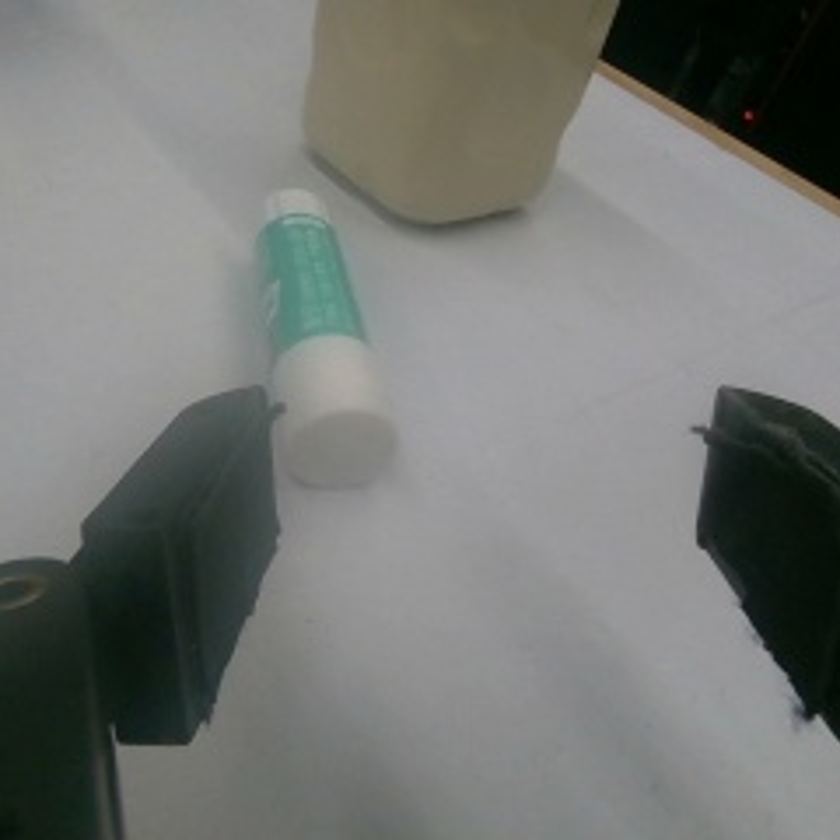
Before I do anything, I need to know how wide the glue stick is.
22 mm

